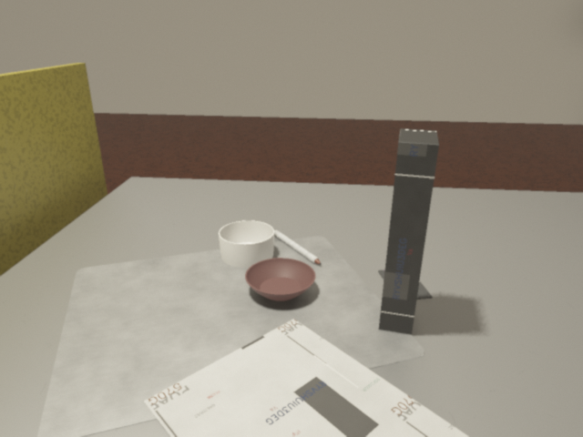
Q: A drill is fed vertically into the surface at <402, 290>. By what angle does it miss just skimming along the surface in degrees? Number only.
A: 0
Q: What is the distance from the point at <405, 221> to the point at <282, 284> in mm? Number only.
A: 229
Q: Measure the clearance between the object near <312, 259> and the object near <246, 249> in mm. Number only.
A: 31
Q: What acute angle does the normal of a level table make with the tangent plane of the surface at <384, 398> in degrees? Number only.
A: 90
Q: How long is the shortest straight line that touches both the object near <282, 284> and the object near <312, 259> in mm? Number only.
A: 48
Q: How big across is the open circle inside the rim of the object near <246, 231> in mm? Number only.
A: 88
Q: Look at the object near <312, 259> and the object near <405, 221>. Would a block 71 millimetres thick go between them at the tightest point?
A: Yes
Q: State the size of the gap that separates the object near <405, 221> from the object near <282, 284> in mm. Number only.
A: 95
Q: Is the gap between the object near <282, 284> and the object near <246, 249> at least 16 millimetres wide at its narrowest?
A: Yes
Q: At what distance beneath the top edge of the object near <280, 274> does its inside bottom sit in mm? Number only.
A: 22
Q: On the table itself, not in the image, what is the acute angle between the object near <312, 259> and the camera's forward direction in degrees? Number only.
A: 34
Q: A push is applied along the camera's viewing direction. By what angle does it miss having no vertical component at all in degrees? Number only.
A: 24
